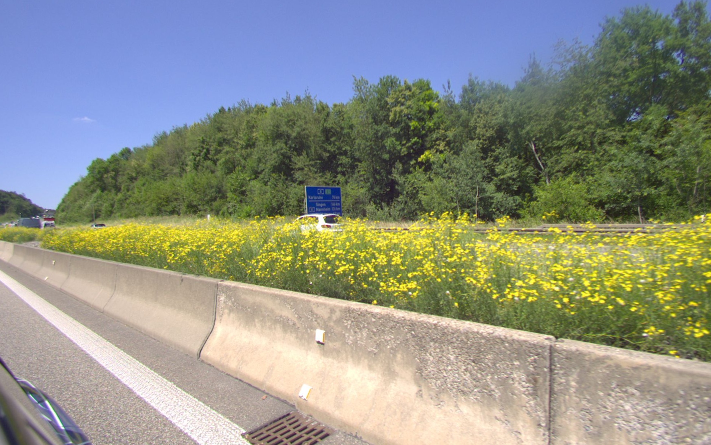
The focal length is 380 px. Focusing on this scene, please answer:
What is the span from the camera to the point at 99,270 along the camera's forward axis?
7.30 m

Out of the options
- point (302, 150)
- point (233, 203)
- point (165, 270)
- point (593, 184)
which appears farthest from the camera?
point (233, 203)

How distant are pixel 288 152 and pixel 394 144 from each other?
14607 millimetres

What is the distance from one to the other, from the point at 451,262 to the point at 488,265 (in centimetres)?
41

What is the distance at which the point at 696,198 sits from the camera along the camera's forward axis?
71.5 feet

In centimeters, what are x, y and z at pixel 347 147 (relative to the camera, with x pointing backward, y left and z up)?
(-5419, 113, 1037)

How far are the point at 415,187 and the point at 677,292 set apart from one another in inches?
1464

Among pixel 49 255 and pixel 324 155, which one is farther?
pixel 324 155

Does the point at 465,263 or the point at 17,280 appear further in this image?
the point at 17,280

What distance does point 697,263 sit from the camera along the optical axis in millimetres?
2127

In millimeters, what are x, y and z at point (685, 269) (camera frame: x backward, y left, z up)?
(-1993, -1718, -240)

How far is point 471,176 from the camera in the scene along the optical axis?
33427mm

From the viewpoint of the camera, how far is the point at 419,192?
38.7 metres

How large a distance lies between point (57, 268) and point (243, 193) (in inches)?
2003

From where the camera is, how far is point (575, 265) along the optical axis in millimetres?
2569

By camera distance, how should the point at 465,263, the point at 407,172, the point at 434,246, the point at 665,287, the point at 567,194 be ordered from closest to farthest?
1. the point at 665,287
2. the point at 465,263
3. the point at 434,246
4. the point at 567,194
5. the point at 407,172

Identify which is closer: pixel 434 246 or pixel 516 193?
pixel 434 246

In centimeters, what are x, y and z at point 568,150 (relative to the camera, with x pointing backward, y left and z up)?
(-2989, -1665, 545)

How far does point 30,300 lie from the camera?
788cm

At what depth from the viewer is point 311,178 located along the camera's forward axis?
157ft

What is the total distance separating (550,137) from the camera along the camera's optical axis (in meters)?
31.6

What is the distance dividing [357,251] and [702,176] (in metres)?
27.5

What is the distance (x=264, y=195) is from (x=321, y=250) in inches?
2160
